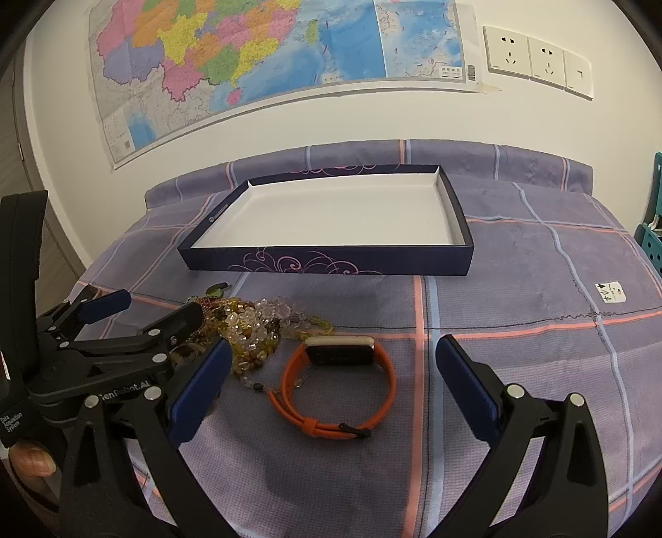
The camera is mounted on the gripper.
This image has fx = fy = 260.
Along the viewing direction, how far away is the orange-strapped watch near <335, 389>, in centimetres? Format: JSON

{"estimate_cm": 14.5}

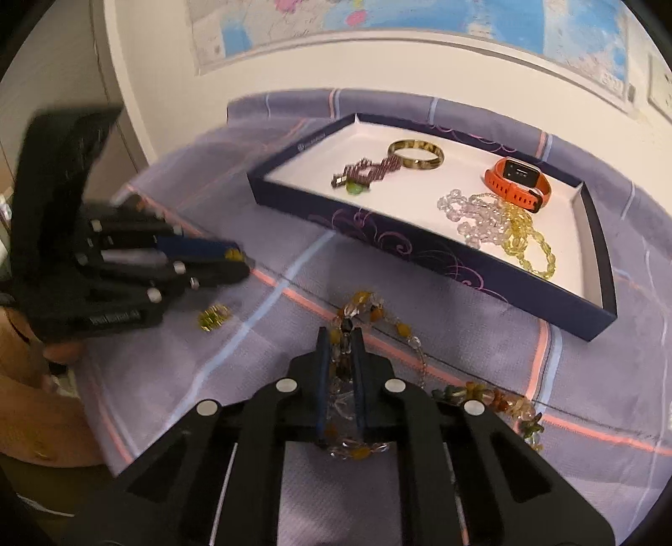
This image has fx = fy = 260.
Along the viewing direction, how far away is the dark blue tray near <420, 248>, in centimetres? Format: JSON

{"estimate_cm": 15.1}

